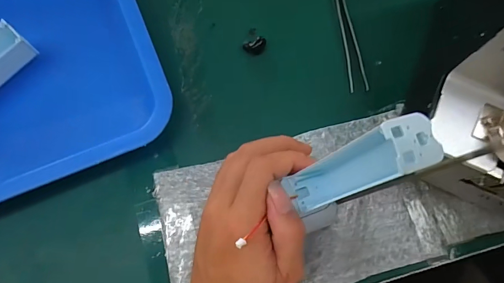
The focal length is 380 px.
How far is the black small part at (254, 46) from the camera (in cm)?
34.3
